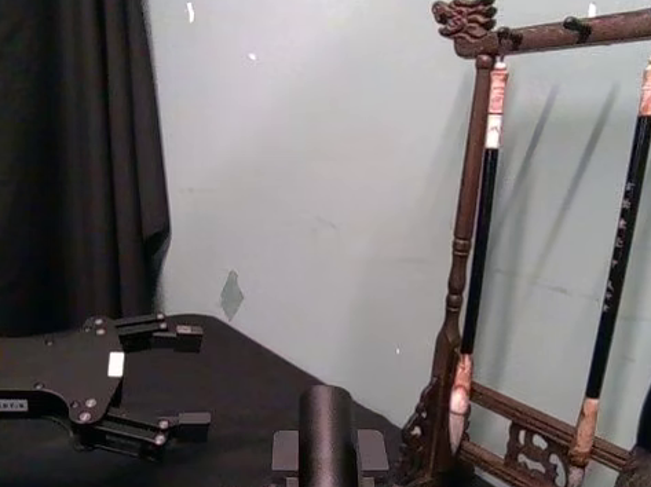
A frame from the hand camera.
[INFO] greater camera distance (pixel [417, 212], pixel [26, 399]): pixel [417, 212]
[INFO] pixel [99, 472] observed depth: 16.4 inches
[INFO] measured depth of pixel [436, 39]: 18.5 inches
[INFO] depth at pixel [625, 262]: 11.3 inches
[INFO] Euclidean distance pixel [625, 262] to pixel [436, 39]: 10.5 inches
